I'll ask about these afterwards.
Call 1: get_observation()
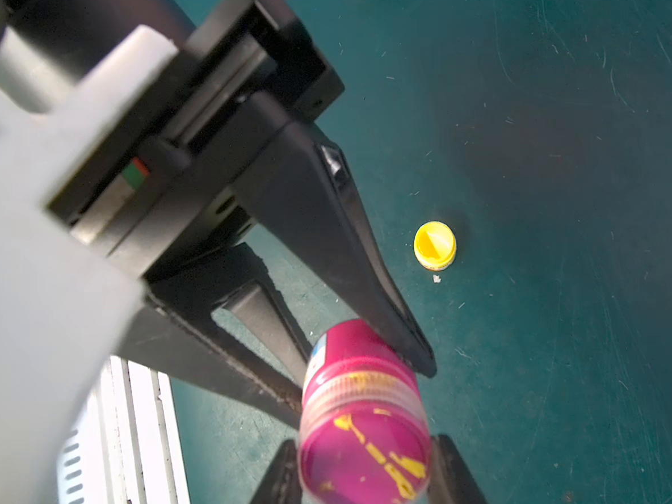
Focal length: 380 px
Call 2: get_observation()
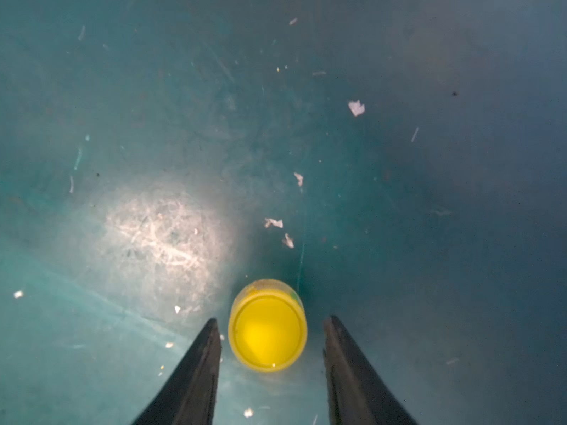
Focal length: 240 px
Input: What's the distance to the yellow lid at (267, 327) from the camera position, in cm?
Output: 9.3
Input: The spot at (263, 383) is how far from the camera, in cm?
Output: 11.5
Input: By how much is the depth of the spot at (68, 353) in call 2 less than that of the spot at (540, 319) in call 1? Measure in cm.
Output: 18.3
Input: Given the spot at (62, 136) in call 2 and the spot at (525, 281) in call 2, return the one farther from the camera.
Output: spot at (525, 281) in call 2
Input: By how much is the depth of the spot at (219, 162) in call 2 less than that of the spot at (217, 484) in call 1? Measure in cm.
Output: 23.2
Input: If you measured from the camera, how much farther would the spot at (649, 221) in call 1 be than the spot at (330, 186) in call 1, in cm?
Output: 18.5
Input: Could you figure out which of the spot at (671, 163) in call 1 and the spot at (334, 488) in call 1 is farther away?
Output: spot at (671, 163) in call 1
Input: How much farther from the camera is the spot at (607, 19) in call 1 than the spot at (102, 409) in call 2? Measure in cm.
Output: 21.4
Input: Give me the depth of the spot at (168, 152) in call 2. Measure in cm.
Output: 10.2
